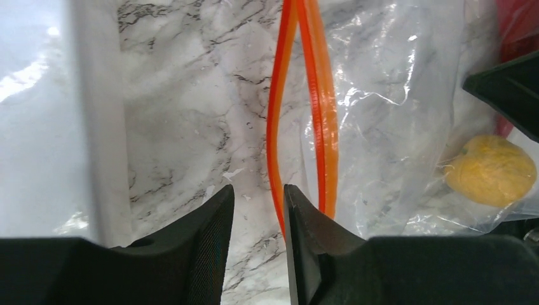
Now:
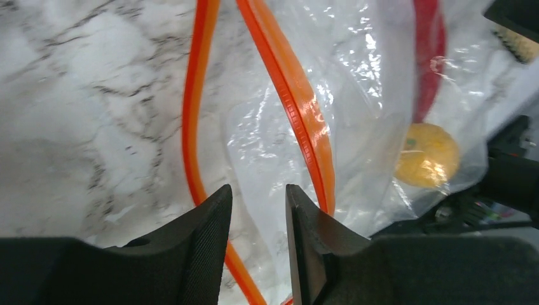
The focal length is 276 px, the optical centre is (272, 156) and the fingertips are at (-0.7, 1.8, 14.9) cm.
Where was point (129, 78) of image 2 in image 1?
[258, 70]
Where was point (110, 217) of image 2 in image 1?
[226, 174]
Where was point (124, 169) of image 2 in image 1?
[242, 139]
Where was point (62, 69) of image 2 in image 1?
[216, 61]
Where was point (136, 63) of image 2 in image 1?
[264, 60]
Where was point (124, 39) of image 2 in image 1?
[260, 41]
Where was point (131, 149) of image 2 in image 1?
[250, 125]
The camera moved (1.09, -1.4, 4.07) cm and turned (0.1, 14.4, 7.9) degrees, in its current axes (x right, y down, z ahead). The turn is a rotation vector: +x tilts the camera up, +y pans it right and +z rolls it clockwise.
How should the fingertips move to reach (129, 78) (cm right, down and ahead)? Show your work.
In image 1: (258, 70)
Lens distortion: small
Without the rotation = (258, 70) rotated by (-0.1, -14.4, -7.9) degrees = (174, 74)
Disparity in x = 174 - 129 = 45 px
Pixels from centre = 174 - 272 = -98 px
Depth = (focal length * move right - pixels from centre * move ahead) / disparity = (276 * 1.09 - (-98) * 4.07) / 45 = (300.84 - (-398.86)) / 45 = 699.7 / 45 = 15.5 cm
Right of the camera = (x - centre x) * depth / focal length = (129 - 272) * 15.5 / 276 = -8.0 cm
Down from the camera = (y - centre y) * depth / focal length = (78 - 156) * 15.5 / 276 = -4.4 cm
From the fingertips = (right, down, depth) - fingertips = (-8.0, -4.4, 15.5) - (-0.7, 1.8, 14.9) = (-7.3, -6.2, 0.6) cm
If I closed now, would that point be between the fingertips? no
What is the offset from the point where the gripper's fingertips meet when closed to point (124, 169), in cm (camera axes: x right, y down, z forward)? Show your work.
In image 1: (242, 139)
Lens distortion: small
Without the rotation = (242, 139) rotated by (-0.1, -14.4, -7.9) degrees = (166, 148)
Disparity in x = 166 - 124 = 42 px
Pixels from centre = 166 - 272 = -106 px
Depth = (focal length * move right - pixels from centre * move ahead) / disparity = (276 * 1.09 - (-106) * 4.07) / 42 = (300.84 - (-431.42)) / 42 = 732.26 / 42 = 17.4 cm
Right of the camera = (x - centre x) * depth / focal length = (124 - 272) * 17.4 / 276 = -9.3 cm
Down from the camera = (y - centre y) * depth / focal length = (169 - 156) * 17.4 / 276 = 0.8 cm
From the fingertips = (right, down, depth) - fingertips = (-9.3, 0.8, 17.4) - (-0.7, 1.8, 14.9) = (-8.6, -1.0, 2.5) cm
If I closed now, would that point be between the fingertips? no
